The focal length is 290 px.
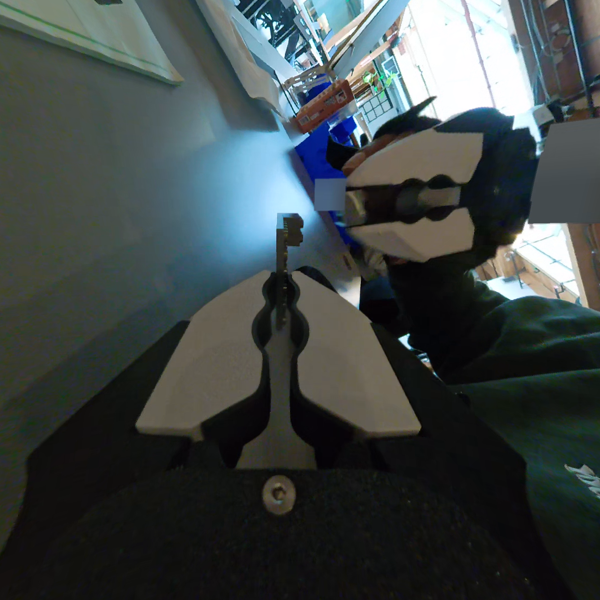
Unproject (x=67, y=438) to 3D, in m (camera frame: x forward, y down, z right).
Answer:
(0.058, 0.029, -0.048)

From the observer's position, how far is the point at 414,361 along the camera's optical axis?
83 millimetres

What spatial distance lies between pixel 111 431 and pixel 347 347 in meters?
0.062

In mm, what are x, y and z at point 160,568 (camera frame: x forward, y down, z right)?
(41, 38, -20)

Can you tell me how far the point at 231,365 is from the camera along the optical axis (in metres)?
0.078

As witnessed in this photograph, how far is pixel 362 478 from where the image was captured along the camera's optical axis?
0.173ft

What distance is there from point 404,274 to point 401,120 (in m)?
0.208

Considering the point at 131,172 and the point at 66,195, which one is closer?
the point at 66,195

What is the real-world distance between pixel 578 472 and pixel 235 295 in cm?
25.2

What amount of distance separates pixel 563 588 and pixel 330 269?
0.455 meters

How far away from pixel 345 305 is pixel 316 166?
0.624 metres

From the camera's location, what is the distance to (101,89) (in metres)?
0.182

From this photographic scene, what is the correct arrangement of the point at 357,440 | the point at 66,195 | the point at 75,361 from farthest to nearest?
the point at 66,195 → the point at 75,361 → the point at 357,440

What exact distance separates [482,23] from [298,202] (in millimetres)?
6198

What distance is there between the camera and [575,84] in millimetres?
3802

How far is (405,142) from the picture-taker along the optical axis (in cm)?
14.7

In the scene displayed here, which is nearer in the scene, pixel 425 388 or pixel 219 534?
pixel 219 534

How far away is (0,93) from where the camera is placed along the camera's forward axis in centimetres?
12.5

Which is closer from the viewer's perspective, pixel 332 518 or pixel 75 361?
pixel 332 518

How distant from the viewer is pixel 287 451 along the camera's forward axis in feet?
0.708

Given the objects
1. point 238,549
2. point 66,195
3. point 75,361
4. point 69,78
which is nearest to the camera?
point 238,549

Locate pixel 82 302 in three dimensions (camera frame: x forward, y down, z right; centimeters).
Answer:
(12.6, 0.1, -9.8)

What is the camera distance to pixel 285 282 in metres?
0.132
